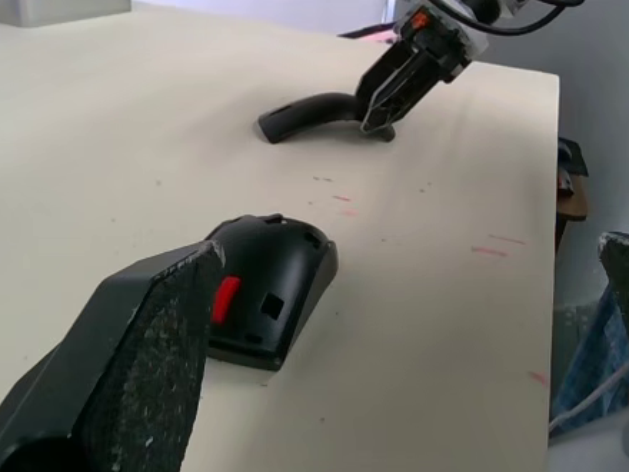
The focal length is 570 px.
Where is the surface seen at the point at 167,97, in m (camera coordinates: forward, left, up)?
(0.491, 0.126, 0.120)

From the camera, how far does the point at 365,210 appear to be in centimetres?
33.9

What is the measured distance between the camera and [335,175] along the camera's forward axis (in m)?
0.377

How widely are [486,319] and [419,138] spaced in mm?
226

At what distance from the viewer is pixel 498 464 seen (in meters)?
0.189

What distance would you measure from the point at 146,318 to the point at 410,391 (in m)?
0.161

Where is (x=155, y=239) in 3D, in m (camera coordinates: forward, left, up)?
(0.294, 0.080, -0.001)

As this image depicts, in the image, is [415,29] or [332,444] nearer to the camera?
[332,444]

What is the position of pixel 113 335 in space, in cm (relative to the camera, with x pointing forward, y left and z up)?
(6.8, 2.3, -1.1)

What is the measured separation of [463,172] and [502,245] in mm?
96

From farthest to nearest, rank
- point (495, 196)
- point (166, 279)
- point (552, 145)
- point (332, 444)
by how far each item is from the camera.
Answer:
point (552, 145) > point (495, 196) > point (332, 444) > point (166, 279)

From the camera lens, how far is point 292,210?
1.091 ft

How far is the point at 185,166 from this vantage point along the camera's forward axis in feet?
1.227

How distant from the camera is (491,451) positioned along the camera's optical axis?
7.62 inches

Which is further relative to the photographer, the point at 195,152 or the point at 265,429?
the point at 195,152

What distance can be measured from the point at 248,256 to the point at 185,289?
155mm

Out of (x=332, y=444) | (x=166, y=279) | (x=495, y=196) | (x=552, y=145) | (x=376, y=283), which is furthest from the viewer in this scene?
(x=552, y=145)

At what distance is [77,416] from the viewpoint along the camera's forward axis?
0.060 meters

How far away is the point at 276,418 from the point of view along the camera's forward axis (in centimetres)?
20.1

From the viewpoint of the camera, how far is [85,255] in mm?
279

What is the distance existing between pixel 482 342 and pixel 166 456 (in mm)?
188

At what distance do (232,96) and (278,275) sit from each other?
0.310 metres

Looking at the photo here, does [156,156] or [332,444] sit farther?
[156,156]
